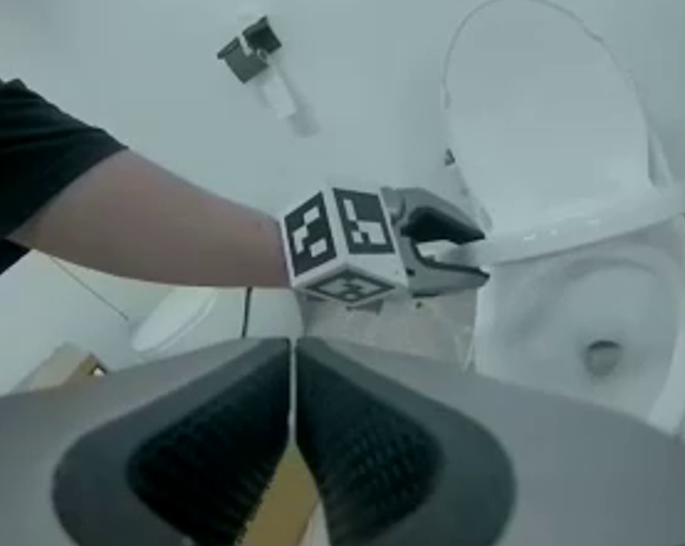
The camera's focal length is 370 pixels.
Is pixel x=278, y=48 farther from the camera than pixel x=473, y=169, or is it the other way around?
The farther one is pixel x=278, y=48.

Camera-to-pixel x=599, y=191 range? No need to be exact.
It's 625 millimeters away.

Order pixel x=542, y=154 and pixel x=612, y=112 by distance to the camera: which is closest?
pixel x=612, y=112

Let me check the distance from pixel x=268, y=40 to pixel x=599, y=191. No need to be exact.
Around 935 millimeters, point to point.

